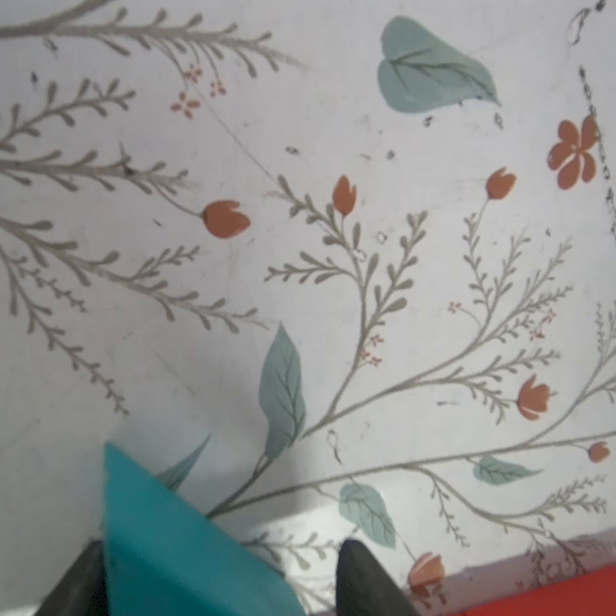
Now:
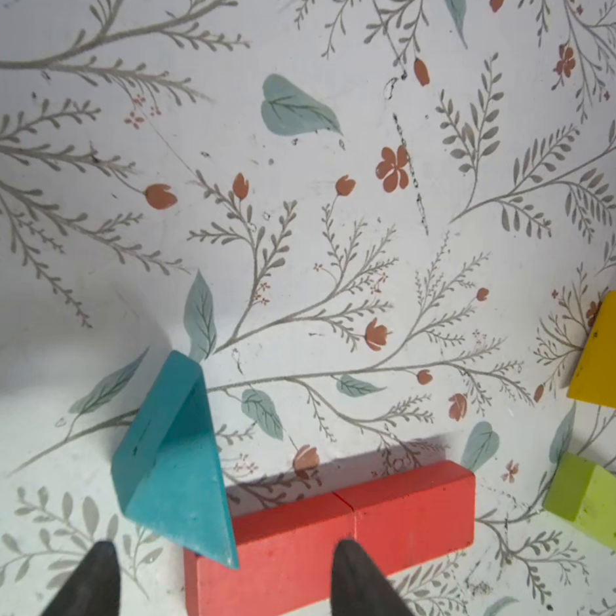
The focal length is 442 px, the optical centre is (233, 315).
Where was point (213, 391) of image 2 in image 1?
[300, 489]
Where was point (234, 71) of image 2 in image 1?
[339, 15]
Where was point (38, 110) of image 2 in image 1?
[42, 100]
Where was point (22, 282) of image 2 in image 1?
[28, 356]
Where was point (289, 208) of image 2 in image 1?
[416, 224]
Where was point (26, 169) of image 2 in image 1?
[27, 192]
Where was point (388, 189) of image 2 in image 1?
[565, 184]
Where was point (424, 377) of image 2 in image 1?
[598, 452]
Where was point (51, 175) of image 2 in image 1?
[64, 198]
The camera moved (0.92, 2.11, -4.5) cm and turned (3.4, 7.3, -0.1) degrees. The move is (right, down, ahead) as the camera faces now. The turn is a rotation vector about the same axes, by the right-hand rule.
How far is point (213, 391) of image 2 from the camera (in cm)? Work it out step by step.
Match in image 1: (300, 489)
Lens distortion: small, but non-square pixels can throw off triangulation
Depth ≈ 14.8 cm
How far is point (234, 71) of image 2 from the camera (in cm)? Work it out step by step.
Match in image 1: (339, 15)
Lens distortion: small, but non-square pixels can throw off triangulation
Depth ≈ 14.0 cm
